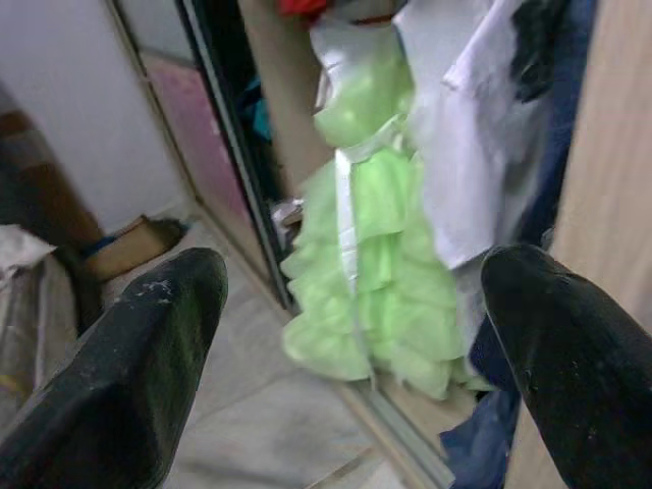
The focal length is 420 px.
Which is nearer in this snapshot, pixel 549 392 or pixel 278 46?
pixel 549 392

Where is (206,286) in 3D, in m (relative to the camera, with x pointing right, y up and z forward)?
(-0.025, -0.009, 0.086)

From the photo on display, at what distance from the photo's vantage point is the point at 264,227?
3.141 feet

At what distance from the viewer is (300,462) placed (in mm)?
844

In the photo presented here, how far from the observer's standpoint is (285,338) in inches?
32.39

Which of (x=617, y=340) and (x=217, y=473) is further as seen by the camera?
(x=217, y=473)

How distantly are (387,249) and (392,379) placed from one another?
312mm

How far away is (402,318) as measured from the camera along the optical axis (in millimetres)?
699

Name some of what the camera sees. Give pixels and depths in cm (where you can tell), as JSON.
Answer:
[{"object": "white garment", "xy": [471, 123]}, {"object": "dress", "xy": [375, 273], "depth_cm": 68.7}]

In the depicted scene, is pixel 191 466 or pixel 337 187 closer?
pixel 337 187

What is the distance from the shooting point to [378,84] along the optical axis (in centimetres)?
60.3

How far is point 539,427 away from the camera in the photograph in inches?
3.12

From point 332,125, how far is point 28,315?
0.72m

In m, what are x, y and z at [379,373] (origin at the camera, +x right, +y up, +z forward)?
(0.104, -0.256, 0.833)

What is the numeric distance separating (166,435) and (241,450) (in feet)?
3.05

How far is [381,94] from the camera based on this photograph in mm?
609

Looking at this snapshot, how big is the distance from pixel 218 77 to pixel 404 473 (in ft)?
2.68

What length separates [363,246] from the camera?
0.67 meters
